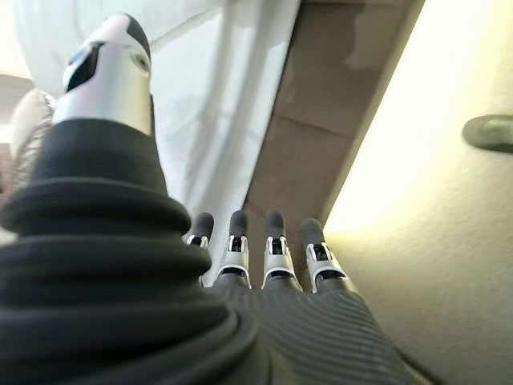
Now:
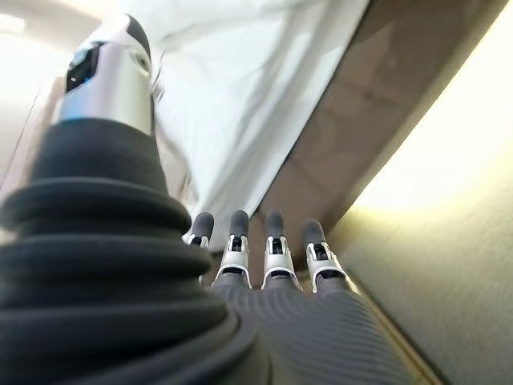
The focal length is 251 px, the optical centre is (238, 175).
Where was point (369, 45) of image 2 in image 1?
[299, 79]
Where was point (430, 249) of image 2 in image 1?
[403, 262]
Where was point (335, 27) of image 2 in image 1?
[264, 67]
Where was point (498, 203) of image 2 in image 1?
[450, 205]
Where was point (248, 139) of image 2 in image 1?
[200, 189]
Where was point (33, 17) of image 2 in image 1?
out of view
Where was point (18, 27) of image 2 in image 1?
out of view
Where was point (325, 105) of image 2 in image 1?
[272, 140]
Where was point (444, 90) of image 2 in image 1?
[376, 111]
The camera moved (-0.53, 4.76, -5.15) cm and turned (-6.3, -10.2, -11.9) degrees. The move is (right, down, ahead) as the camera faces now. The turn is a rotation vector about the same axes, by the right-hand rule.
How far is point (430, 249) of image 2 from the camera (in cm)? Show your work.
Match in image 1: (403, 262)
Lens distortion: too large to triangulate
Depth: about 57.2 cm
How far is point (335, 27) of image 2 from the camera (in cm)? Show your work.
Match in image 1: (264, 67)
Lens distortion: too large to triangulate
Depth: about 50.7 cm
